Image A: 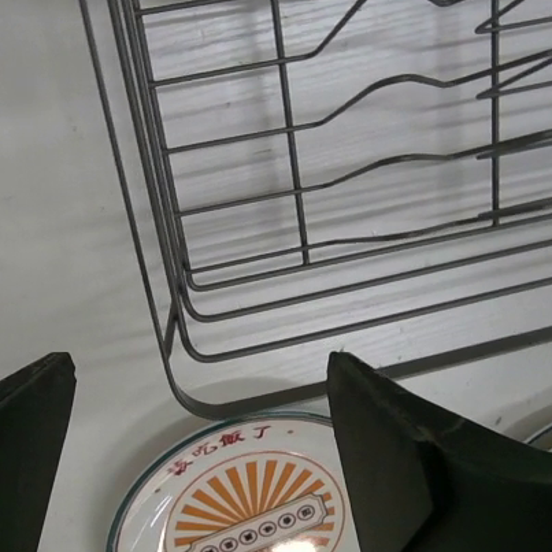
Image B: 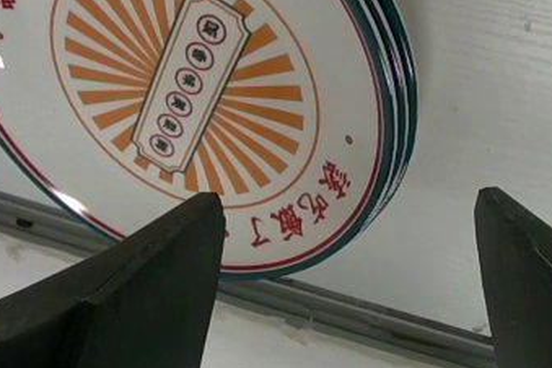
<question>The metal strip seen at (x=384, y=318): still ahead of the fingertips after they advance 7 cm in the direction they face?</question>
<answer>no</answer>
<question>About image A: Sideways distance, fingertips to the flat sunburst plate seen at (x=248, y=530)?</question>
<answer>About 2.7 cm to the right, I think.</answer>
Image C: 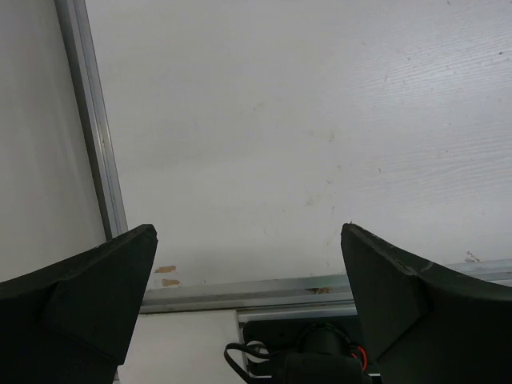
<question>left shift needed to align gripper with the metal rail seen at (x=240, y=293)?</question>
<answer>yes</answer>
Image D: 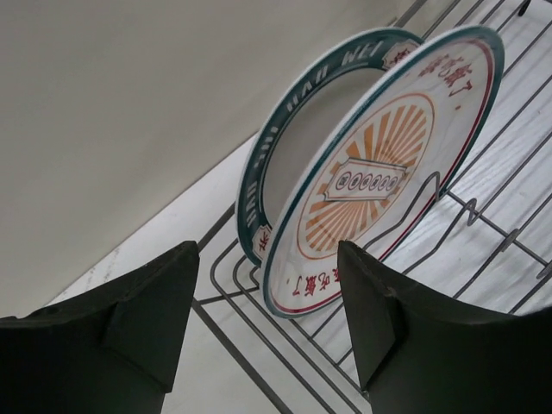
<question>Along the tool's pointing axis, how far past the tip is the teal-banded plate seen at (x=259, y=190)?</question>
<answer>Roughly 4.9 cm.</answer>
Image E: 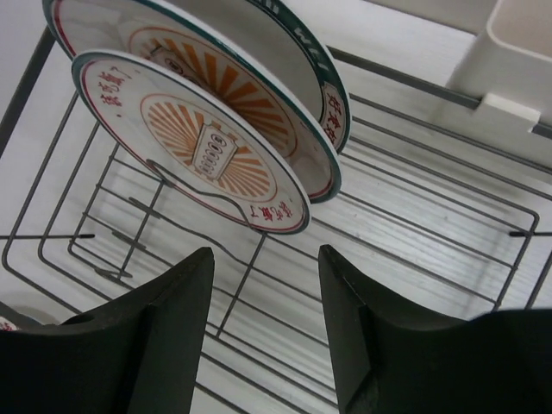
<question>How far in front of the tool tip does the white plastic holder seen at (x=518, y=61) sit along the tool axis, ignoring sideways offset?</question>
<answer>7.2 cm more.</answer>
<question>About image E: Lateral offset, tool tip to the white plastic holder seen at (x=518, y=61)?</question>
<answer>Roughly 11.7 cm to the right for the white plastic holder seen at (x=518, y=61).</answer>
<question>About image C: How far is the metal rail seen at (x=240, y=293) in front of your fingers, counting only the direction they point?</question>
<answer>It's 7.4 cm.</answer>
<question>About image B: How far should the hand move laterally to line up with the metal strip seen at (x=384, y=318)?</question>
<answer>1.2 cm to the right, more or less.</answer>
